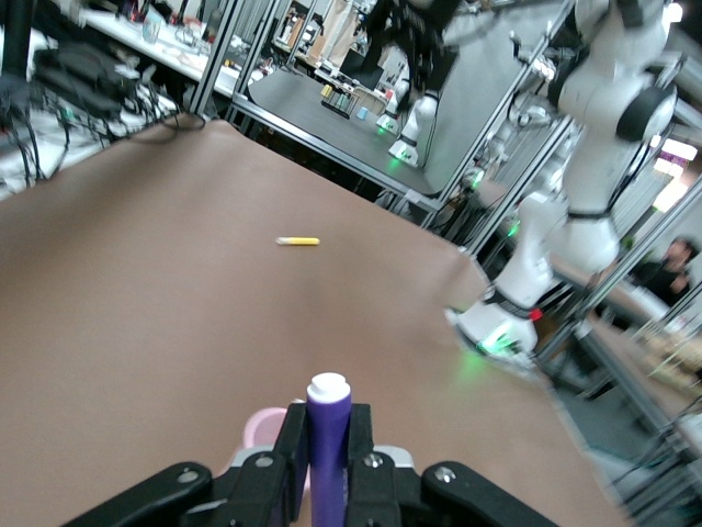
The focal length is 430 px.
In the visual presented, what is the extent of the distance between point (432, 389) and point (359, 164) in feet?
5.178

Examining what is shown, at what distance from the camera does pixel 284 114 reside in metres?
2.212

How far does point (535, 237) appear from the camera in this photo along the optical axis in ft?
3.354

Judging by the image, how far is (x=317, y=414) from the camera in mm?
144

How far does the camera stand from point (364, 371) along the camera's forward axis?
2.530ft

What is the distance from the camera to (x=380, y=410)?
2.310ft

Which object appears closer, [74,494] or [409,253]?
[74,494]

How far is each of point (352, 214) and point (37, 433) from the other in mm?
1149

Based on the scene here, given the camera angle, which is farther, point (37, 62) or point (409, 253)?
point (409, 253)

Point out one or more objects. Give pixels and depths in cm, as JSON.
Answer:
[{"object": "holder", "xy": [263, 425], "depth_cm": 45.6}, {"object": "dark purple pen", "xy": [328, 434], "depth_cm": 14.5}]

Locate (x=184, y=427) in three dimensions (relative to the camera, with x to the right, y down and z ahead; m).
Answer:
(-0.202, 0.189, 0.502)

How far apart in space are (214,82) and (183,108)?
138mm

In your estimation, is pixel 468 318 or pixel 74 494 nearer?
pixel 74 494

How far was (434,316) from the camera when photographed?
1120 mm

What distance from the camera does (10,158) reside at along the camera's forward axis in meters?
0.750

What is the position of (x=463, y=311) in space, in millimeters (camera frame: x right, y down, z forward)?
(320, 125, 1248)

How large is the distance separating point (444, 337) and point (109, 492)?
78.5cm

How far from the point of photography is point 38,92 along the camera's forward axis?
3.086 feet
